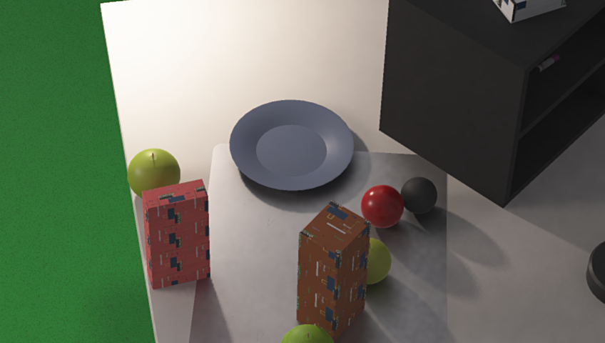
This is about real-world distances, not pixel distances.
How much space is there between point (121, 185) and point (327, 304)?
1.466 meters

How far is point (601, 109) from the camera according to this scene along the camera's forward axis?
2.892 m

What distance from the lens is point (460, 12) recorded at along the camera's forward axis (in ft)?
8.596

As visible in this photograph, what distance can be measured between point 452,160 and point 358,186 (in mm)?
153

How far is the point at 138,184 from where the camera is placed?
2.708m

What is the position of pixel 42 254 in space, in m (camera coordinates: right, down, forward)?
(-0.554, 0.177, 3.774)

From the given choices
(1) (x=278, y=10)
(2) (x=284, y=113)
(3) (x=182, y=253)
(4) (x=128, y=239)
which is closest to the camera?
(3) (x=182, y=253)

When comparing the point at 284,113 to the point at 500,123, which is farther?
the point at 284,113

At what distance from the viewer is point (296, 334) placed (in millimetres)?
2493

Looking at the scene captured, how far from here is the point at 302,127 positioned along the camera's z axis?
2862mm

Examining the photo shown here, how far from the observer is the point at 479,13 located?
2.620m

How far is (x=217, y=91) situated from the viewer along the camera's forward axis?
9.583ft

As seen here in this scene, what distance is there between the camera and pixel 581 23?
2620 mm

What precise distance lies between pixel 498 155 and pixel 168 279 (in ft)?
1.751

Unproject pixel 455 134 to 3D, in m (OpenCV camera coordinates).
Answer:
(0.237, -0.057, 2.736)

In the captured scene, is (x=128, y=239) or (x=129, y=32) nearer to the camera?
(x=129, y=32)

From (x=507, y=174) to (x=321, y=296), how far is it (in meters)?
0.381
